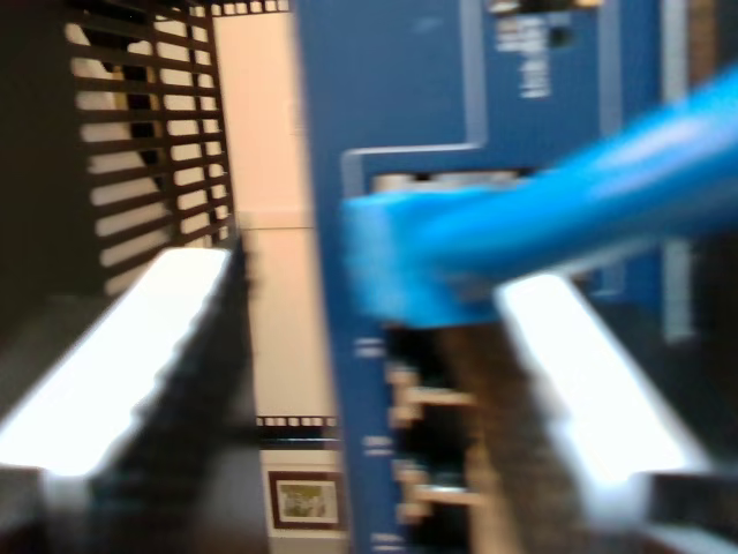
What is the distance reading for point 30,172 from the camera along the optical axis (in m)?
0.30

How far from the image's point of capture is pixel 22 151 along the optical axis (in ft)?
0.97

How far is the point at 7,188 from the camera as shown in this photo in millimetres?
286
